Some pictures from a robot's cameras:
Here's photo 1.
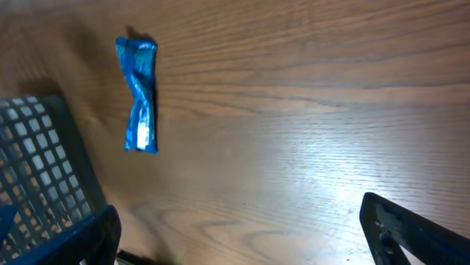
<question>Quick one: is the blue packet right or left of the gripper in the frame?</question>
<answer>Left</answer>
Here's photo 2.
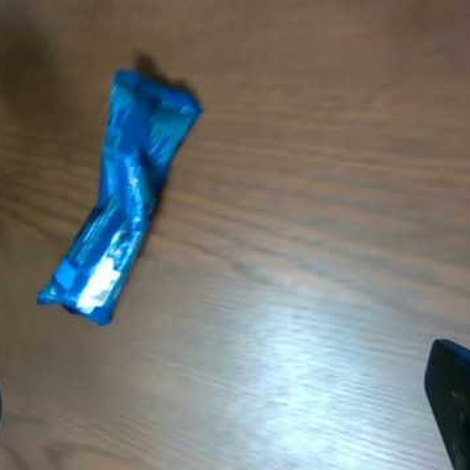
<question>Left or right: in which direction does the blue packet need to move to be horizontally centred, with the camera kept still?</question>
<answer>Right</answer>
